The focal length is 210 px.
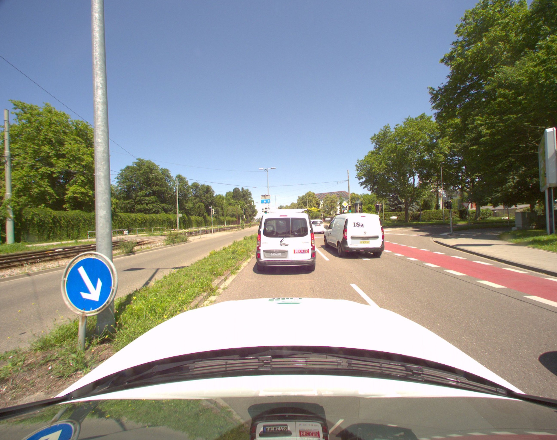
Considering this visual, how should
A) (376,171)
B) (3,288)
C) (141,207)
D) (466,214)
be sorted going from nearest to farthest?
1. (3,288)
2. (376,171)
3. (141,207)
4. (466,214)

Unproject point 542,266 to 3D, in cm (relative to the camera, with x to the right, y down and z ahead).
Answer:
(731, 134, 585)

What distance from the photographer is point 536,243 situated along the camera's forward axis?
9267 millimetres

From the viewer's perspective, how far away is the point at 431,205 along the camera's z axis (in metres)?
67.7

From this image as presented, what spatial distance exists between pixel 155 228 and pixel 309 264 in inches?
1455

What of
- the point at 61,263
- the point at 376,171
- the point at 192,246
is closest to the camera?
the point at 61,263

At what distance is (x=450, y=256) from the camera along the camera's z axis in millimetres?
8154

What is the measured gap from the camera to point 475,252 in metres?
8.60

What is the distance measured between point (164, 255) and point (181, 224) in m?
37.3

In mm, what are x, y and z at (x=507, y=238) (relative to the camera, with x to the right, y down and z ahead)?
(12287, 1078, 11375)

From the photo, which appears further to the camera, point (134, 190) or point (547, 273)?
point (134, 190)

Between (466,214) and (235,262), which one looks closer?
(235,262)

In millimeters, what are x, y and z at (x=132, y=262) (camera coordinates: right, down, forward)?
(-6295, 1788, 8737)

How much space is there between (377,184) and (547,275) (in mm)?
41629

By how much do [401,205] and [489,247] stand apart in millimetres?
50482

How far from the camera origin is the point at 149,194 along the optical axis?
42.1m

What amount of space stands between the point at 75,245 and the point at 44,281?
1459 centimetres

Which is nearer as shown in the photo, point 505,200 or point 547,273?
point 547,273

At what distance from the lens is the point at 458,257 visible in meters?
7.81

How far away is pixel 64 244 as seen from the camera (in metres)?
16.6

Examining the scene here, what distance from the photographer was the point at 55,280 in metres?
6.10

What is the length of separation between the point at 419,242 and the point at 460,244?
2404 millimetres

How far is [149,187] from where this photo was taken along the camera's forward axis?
138 feet
